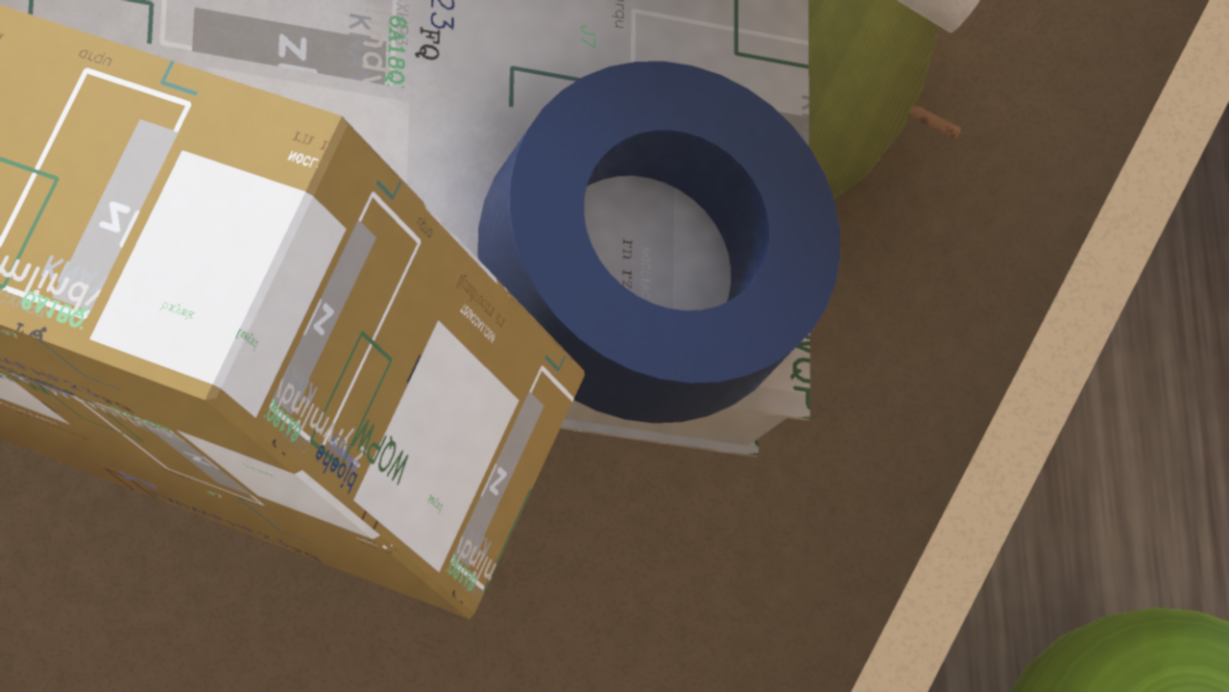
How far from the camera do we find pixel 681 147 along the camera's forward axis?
0.675 m

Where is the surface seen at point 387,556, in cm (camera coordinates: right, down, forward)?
(-3.0, 2.8, 53.4)

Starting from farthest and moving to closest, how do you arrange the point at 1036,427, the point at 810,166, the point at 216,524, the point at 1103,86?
the point at 1103,86
the point at 216,524
the point at 810,166
the point at 1036,427

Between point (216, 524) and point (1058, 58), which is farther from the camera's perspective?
point (1058, 58)

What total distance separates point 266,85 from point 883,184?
0.177 meters

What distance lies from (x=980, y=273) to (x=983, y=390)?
0.081 ft

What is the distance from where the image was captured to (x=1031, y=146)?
811 millimetres

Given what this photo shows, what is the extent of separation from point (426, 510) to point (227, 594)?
0.767 ft

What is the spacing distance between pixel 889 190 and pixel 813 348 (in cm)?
3.8

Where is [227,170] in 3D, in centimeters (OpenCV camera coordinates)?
(-4.7, -2.1, 48.9)

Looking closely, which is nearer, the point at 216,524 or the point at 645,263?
the point at 645,263

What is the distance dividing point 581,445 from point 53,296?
295 millimetres

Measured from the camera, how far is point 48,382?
51.9 centimetres

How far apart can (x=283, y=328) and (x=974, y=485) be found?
0.359ft

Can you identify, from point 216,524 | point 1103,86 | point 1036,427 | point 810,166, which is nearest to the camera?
point 1036,427

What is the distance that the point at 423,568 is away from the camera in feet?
1.765

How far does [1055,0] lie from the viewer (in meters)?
0.823

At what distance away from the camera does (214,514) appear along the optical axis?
22.37 inches

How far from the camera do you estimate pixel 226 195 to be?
0.488 meters

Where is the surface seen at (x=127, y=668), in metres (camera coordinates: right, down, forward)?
(-0.091, 0.060, 0.754)

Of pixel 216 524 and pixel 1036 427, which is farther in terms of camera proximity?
pixel 216 524

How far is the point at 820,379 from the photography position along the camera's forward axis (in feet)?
2.585

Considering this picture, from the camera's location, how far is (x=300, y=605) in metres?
0.762
